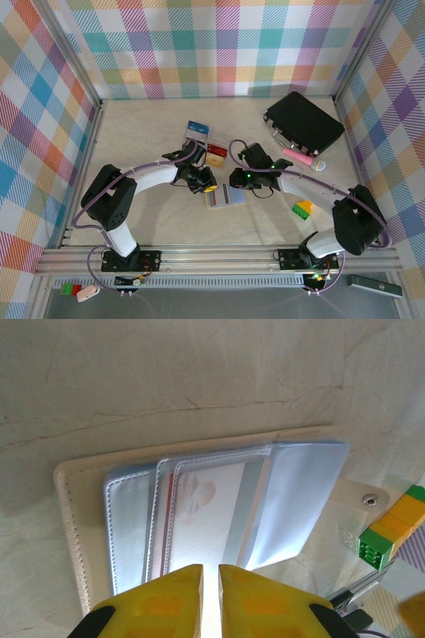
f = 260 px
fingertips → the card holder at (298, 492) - 10 cm.
